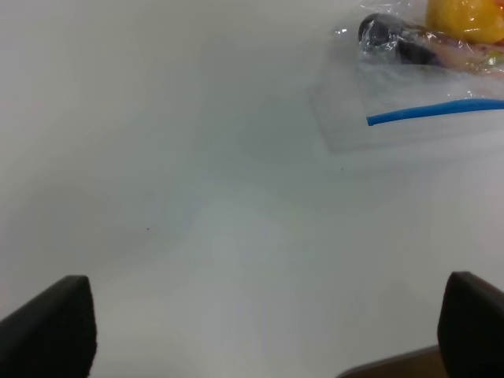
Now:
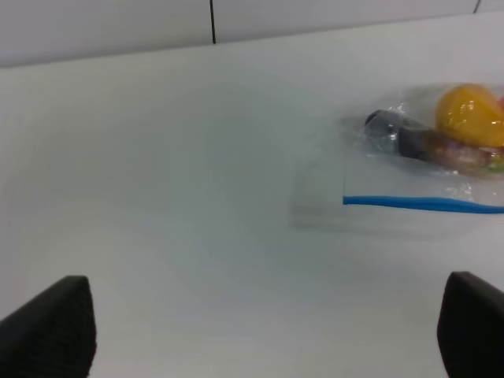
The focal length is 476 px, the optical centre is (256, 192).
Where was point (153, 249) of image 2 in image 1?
[134, 149]
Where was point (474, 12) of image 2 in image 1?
out of view
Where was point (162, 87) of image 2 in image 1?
[139, 14]
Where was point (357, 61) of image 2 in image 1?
out of view
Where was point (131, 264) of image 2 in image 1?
[112, 164]
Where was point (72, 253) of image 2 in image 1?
[53, 156]
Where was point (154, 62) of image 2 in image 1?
out of view
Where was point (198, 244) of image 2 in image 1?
[179, 144]
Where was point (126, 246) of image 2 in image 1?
[106, 148]
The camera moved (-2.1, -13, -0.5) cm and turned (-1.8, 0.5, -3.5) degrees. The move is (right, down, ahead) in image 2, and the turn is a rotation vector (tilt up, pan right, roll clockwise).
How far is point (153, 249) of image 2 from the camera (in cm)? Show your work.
Match in image 1: (134, 149)
Lens distortion: small
With the camera's turn undone = (134, 149) rotated by (1.8, -0.5, 3.5) degrees = (132, 126)
Disparity in y = 126 − 249 = -123 px
Pixels from centre = 126 − 192 = -66 px
Depth = (focal length × move down − pixels from centre × move ahead) ÷ disparity = (476 × (-13) − (-66) × (-0.5)) ÷ (-123) = (-6188 − 33) ÷ (-123) = -6221 ÷ (-123) = 50.6 cm
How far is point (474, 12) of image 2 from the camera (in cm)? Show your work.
Match in image 1: out of view, so can't triangulate
Depth by eye ≈ 79.5 cm
